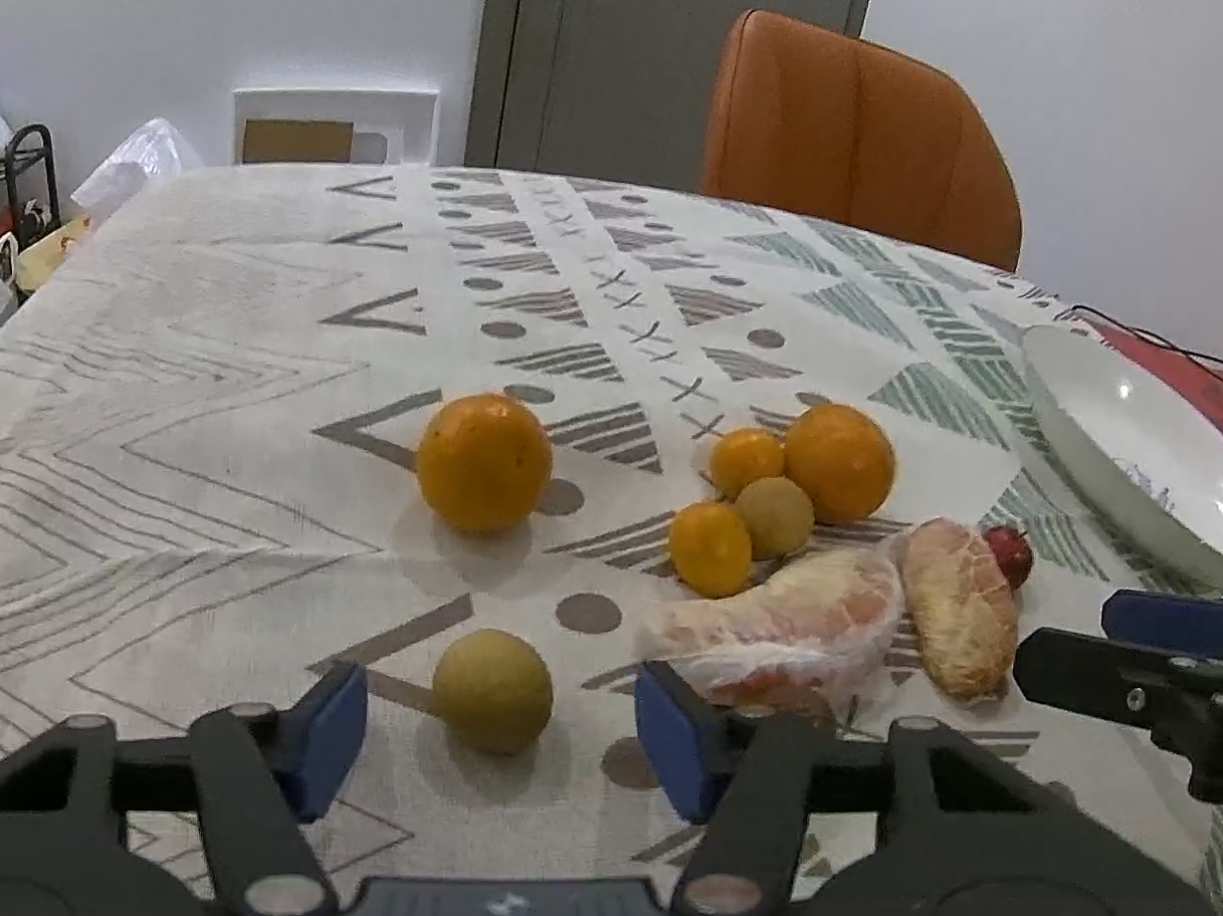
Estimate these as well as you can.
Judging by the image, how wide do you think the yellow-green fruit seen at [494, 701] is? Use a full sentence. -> A grasp on the yellow-green fruit seen at [494, 701] requires a jaw opening of about 2.8 centimeters.
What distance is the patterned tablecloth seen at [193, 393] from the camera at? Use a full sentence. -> The scene depth at the patterned tablecloth seen at [193, 393] is 24.7 centimeters.
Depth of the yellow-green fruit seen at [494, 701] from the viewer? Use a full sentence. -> The picture puts the yellow-green fruit seen at [494, 701] at a depth of 15.8 centimeters.
